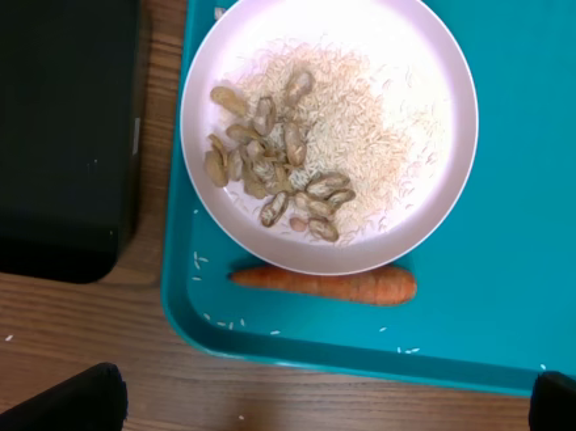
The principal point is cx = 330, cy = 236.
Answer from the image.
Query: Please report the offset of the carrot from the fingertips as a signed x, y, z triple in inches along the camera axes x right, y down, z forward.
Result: (1.5, 0.0, 7.6)
